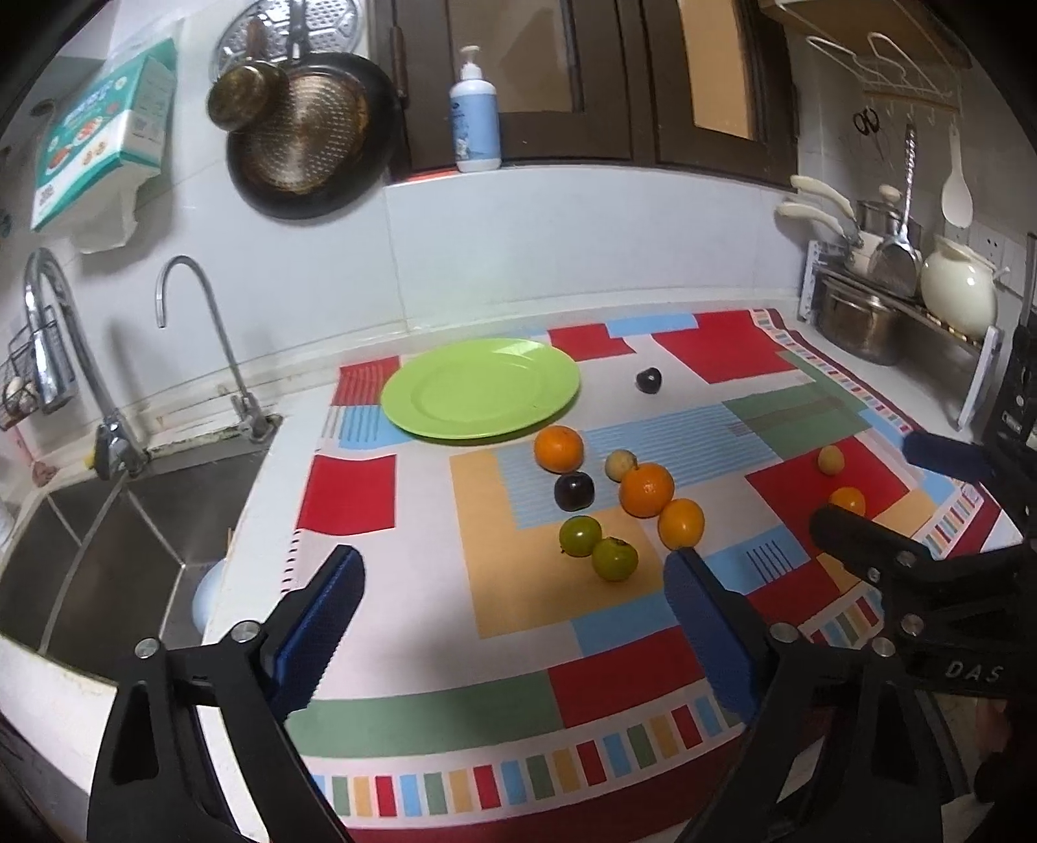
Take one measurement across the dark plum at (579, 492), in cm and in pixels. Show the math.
Physical size ≈ 3.1 cm
Edge pixels: (553, 492), (594, 492)
Apparent size = 594 − 553 = 41 px
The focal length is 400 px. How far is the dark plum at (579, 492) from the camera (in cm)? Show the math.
Depth = focal length × physical size ÷ apparent size = 400 × 3.1 ÷ 41 = 30.2 cm
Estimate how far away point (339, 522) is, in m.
0.30
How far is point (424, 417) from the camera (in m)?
0.40
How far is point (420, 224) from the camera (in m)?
0.45
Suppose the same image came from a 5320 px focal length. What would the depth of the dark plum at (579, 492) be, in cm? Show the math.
Depth = focal length × physical size ÷ apparent size = 5320 × 3.1 ÷ 41 = 402.2 cm
